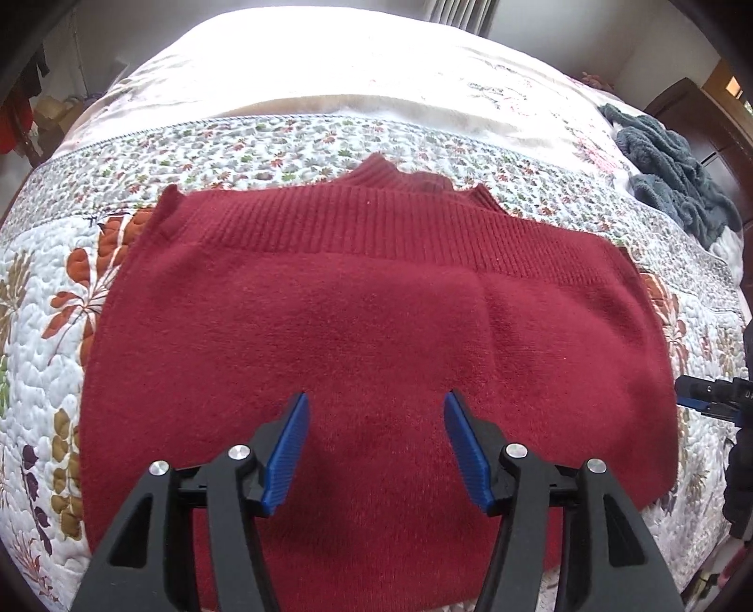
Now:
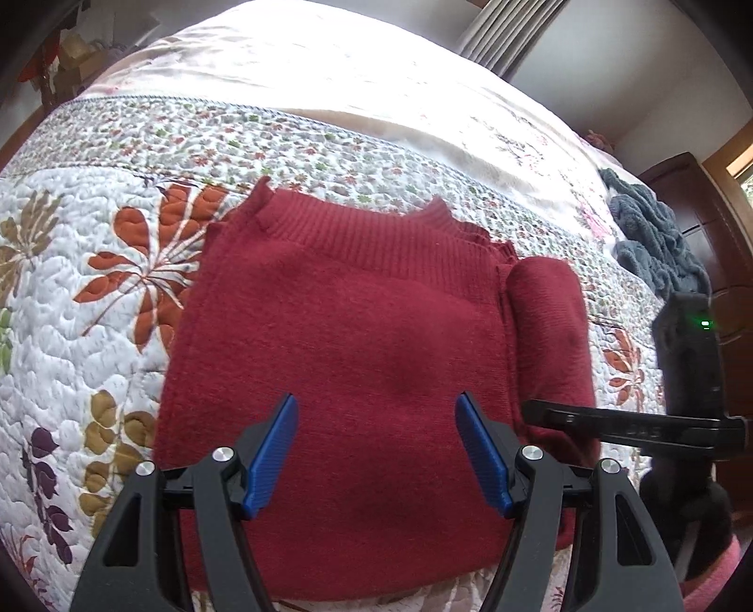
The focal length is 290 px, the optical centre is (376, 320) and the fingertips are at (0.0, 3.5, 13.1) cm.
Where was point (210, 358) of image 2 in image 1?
[112, 370]
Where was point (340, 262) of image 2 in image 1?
[240, 250]
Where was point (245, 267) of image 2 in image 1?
[144, 279]
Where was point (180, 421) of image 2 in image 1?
[93, 429]
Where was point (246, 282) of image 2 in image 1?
[144, 294]
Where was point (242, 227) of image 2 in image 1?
[145, 241]
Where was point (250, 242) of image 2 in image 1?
[152, 253]
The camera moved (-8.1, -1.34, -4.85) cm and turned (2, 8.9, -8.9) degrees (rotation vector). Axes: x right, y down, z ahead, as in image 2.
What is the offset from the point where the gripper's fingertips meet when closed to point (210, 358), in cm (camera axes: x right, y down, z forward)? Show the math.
Match in image 1: (112, 370)
Lens distortion: too large to triangulate
Estimated depth ≈ 14.5 cm
Right of the camera ≈ -9.5 cm
Down from the camera ≈ 2.1 cm
From the fingertips = (right, down, depth) - fingertips = (-9.5, 2.1, 14.5) - (0.0, 3.5, 13.1) = (-9.5, -1.4, 1.4) cm
Between the fingers? no
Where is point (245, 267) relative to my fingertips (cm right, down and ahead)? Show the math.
Match in image 1: (144, 279)
Lens distortion: too large to triangulate
Estimated depth ≈ 17.1 cm
Right of the camera ≈ -8.5 cm
Down from the camera ≈ -3.4 cm
From the fingertips = (right, down, depth) - fingertips = (-8.5, -3.4, 17.1) - (0.0, 3.5, 13.1) = (-8.5, -6.9, 4.0) cm
Between the fingers? no
